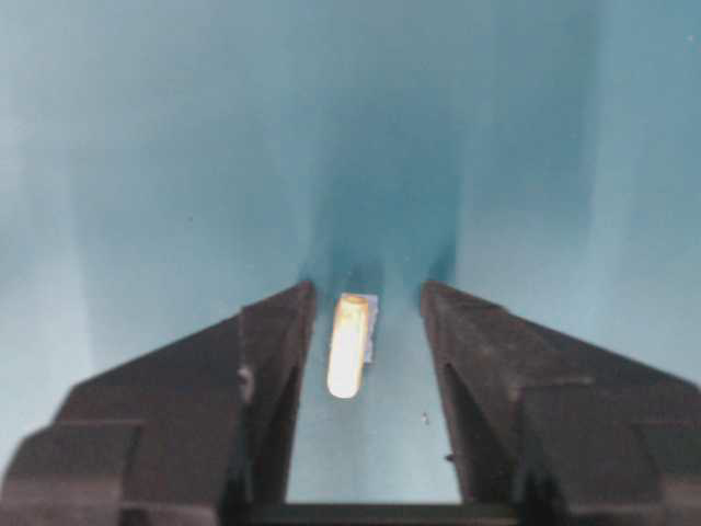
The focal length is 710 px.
Going straight from the table @ <163, 164> to the rod @ <348, 343> covers 5.8 cm.
Relative to the camera, the spot at <531, 393> sits at a depth of 9.3 cm.
The distance from the camera to the rod @ <348, 343> exceeds that to the spot at <136, 465> by 8.7 cm.
The straight-line distance between the spot at <136, 465> and the spot at <147, 132> is 9.6 cm.
The distance from the camera to the table @ <163, 164> is 15.9 cm.
